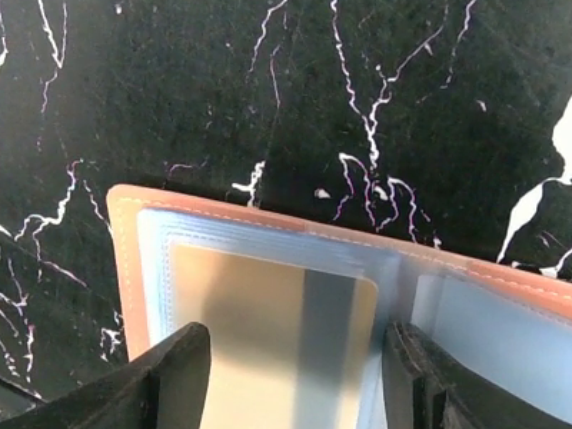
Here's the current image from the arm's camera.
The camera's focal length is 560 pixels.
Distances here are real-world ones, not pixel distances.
The distance of the spot at pixel column 256, row 338 from the spot at pixel column 534, row 402 is about 3.0 in.
The photo places the spot at pixel column 97, row 332 at a depth of 7.9 in.
Of the spot at pixel column 421, row 182 and the spot at pixel column 70, row 62, the one nearer the lens is the spot at pixel column 421, row 182.
The spot at pixel column 534, row 402 is at a depth of 5.2 in.
The camera depth at the spot at pixel column 411, row 298 is 5.4 in.
The camera depth at the spot at pixel column 90, row 385 is 3.8 in.
In camera coordinates, the spot at pixel column 256, row 338 has a depth of 6.1 in.
